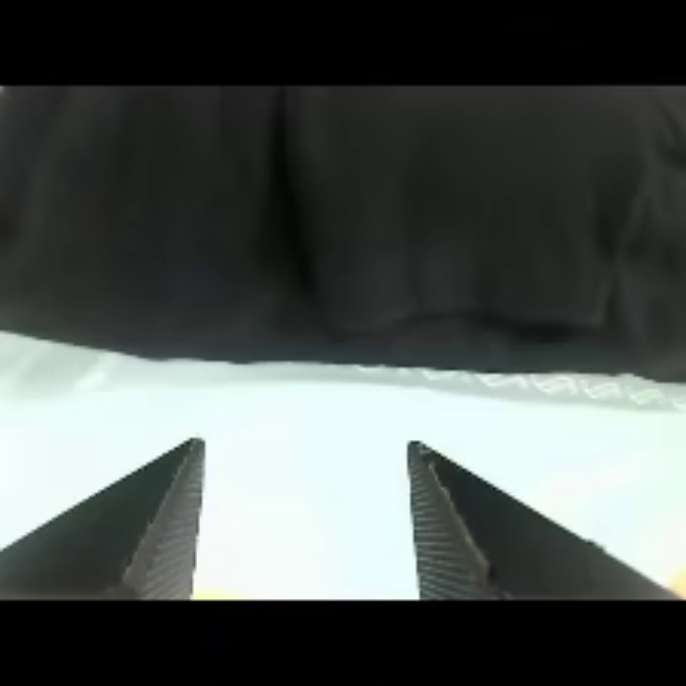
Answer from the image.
From where the camera stands, is the spot at pixel (644,313) or the spot at pixel (160,399) closer?
spot at pixel (160,399)
Note to self: check how much farther the spot at pixel (387,531) is from the camera than the spot at pixel (222,365). In cm, please. Digits only.
5.2
Please tell me the depth of the spot at pixel (454,390) as seen from the camera. In cm, please. Digits only.
33.1
Tell me the distance from the viewpoint to the spot at pixel (537,473). In cm, please. Digits only.
36.6
